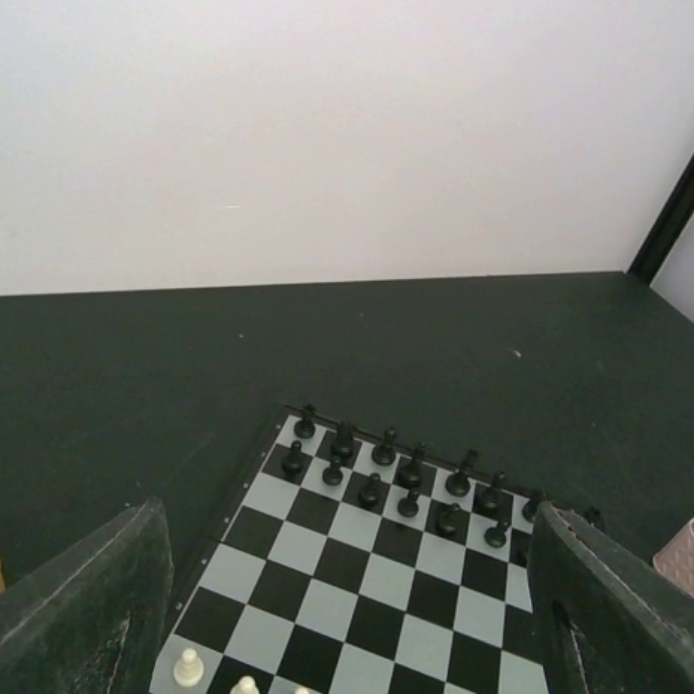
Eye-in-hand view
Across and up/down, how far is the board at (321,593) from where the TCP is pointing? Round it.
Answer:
2 centimeters to the left, 23 centimeters down
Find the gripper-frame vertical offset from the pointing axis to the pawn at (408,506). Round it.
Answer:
22 centimeters down
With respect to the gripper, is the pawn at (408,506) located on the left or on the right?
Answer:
right
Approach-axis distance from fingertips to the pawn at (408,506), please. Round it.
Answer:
roughly 26 centimeters
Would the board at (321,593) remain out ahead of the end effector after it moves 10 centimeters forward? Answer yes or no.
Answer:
yes
